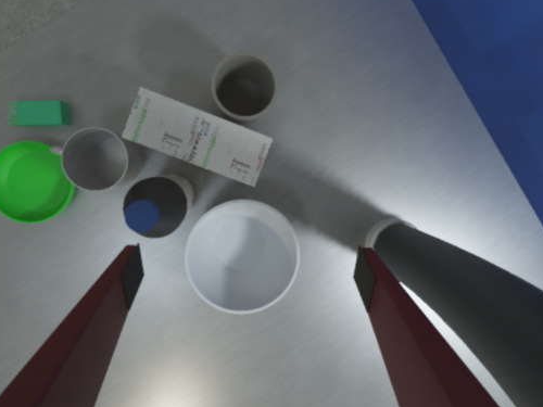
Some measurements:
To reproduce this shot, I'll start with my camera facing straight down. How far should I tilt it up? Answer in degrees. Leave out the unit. 11
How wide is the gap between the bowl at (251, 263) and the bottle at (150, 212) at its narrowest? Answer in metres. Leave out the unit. 0.016
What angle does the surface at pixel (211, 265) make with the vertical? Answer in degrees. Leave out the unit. 38
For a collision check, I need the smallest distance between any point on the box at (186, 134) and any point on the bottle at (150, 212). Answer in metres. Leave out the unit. 0.026
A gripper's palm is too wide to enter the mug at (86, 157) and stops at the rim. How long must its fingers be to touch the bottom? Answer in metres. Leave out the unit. 0.090
